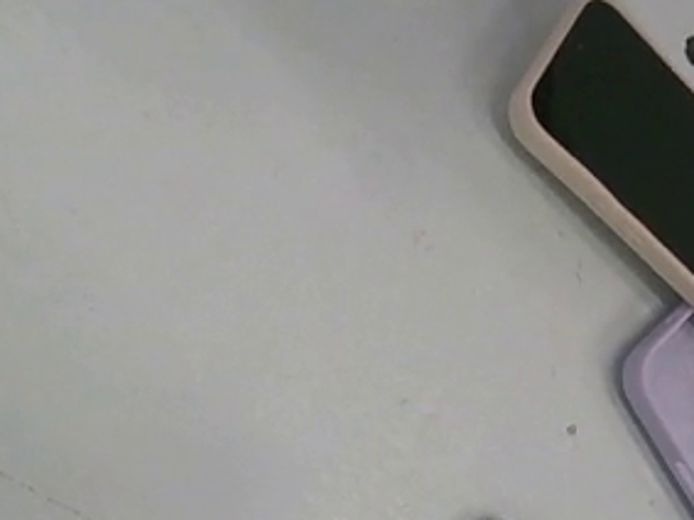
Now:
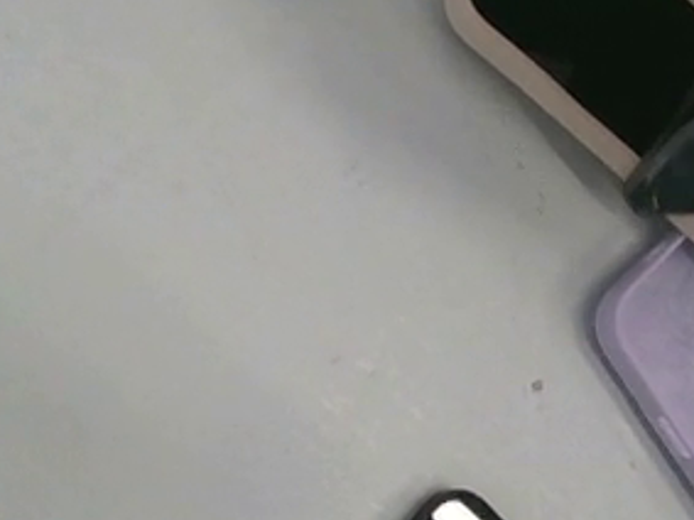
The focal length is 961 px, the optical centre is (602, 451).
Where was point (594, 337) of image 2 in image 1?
[622, 389]
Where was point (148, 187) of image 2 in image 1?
[253, 246]
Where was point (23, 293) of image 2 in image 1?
[148, 335]
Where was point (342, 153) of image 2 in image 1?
[414, 220]
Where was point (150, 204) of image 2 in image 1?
[255, 261]
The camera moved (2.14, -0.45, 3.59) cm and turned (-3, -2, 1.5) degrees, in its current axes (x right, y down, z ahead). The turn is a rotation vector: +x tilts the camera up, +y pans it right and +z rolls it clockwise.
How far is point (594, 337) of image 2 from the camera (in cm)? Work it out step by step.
Same point in image 1: (622, 389)
Lens distortion: small
With the camera's turn undone = (622, 389) rotated by (3, 2, -1.5) degrees = (653, 337)
Parallax in x = 653 - 594 = 59 px
Pixels from centre = 653 - 602 = 51 px
Depth = (focal length * move right - pixels from centre * move ahead) / parallax = (961 * 2.14 - 51 * 3.59) / 59 = (2056.54 - 183.09) / 59 = 1873.45 / 59 = 31.8 cm
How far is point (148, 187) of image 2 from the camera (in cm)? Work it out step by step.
Same point in image 1: (253, 246)
Lens distortion: small
With the camera's turn undone = (253, 246) rotated by (3, 2, -1.5) degrees = (281, 204)
Parallax in x = 281 - 148 = 133 px
Pixels from centre = 281 - 602 = -321 px
Depth = (focal length * move right - pixels from centre * move ahead) / parallax = (961 * 2.14 - (-321) * 3.59) / 133 = (2056.54 - (-1152.39)) / 133 = 3208.93 / 133 = 24.1 cm
